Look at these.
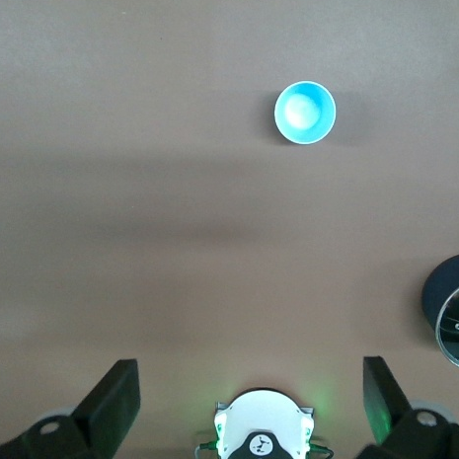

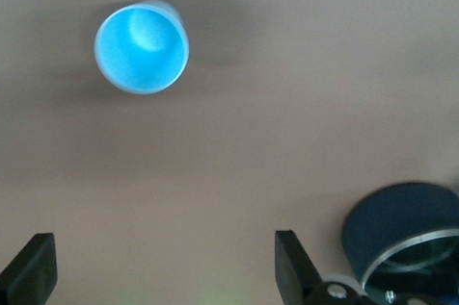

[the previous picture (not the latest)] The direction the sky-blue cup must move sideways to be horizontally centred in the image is left.
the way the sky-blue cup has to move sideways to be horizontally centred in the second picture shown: right.
